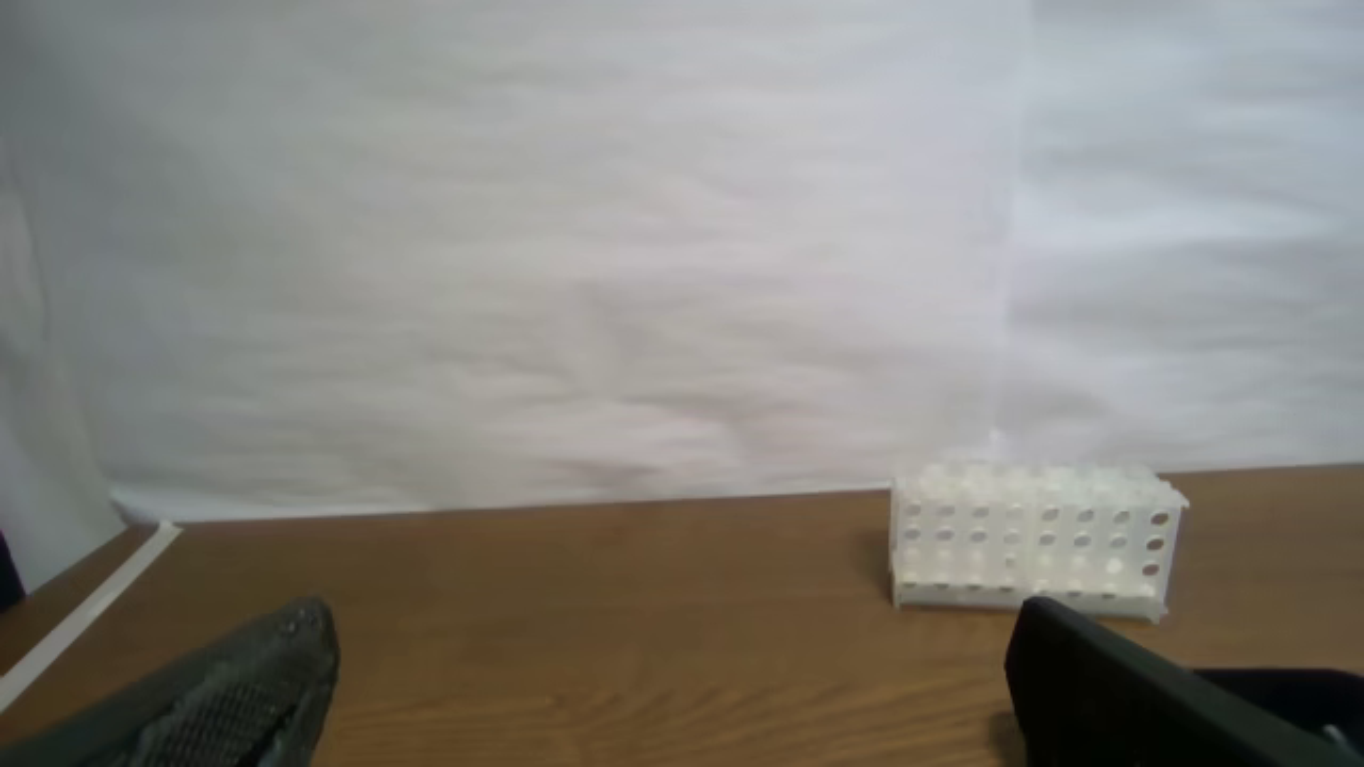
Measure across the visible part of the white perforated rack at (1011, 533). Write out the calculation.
Real size ~ 19.1 cm
Edge pixels: (892, 529), (1173, 546)
Apparent size = sqrt((1173 - 892)**2 + (546 - 529)**2) = 282 px
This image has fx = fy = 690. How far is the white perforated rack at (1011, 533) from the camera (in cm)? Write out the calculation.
Depth = focal length * real size / apparent size = 690 * 19.1 / 282 = 46.7 cm
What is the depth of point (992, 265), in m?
0.617
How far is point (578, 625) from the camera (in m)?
0.510
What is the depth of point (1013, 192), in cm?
59.9
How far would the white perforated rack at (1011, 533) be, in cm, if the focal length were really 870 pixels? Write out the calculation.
Depth = focal length * real size / apparent size = 870 * 19.1 / 282 = 58.9 cm
